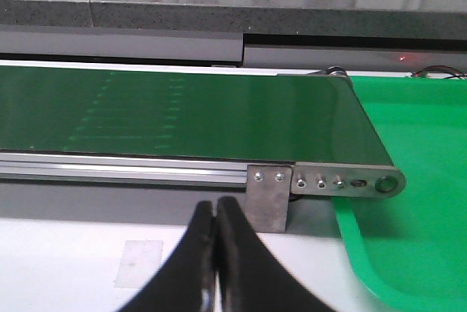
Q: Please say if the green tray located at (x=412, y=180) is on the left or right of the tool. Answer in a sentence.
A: To bring the tool in line with the green tray located at (x=412, y=180), nudge it right.
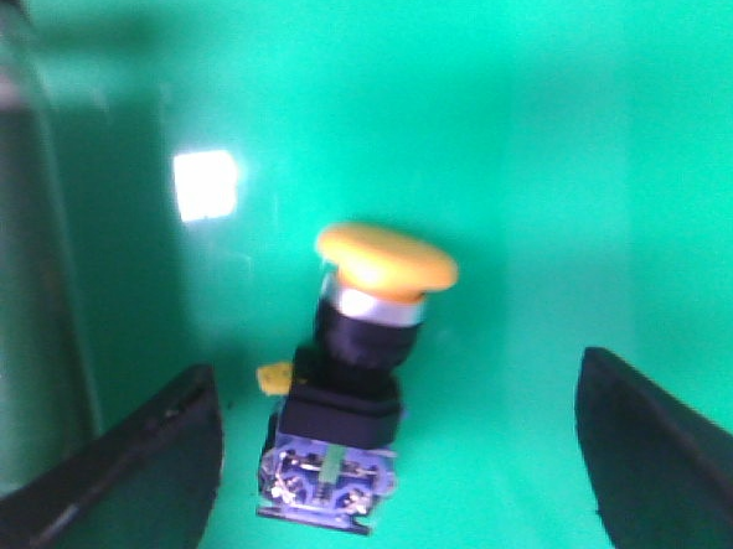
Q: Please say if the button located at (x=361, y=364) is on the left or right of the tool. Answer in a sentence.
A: To bring the tool in line with the button located at (x=361, y=364), nudge it left.
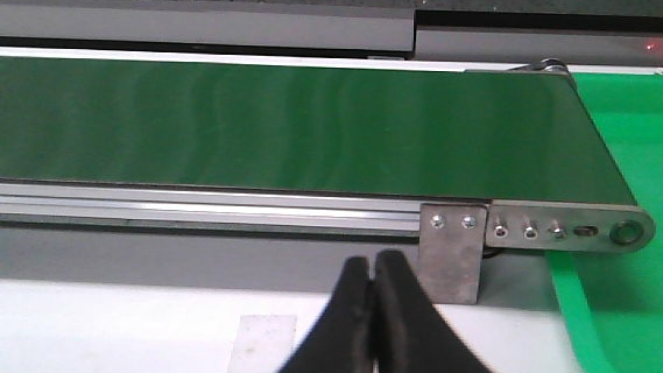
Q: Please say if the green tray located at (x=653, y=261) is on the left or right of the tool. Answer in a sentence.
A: To bring the tool in line with the green tray located at (x=653, y=261), nudge it right.
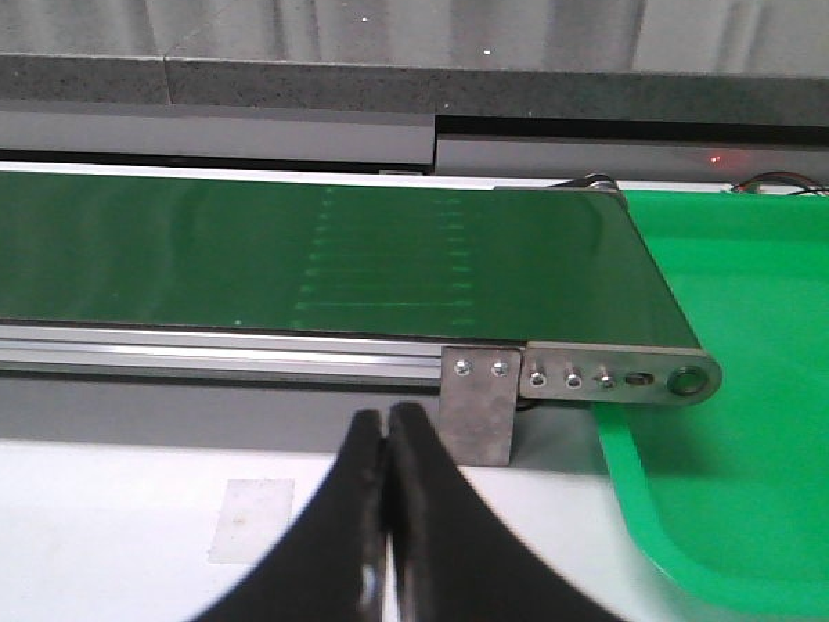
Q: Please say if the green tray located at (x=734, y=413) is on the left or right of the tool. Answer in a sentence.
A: To bring the tool in line with the green tray located at (x=734, y=413), nudge it right.
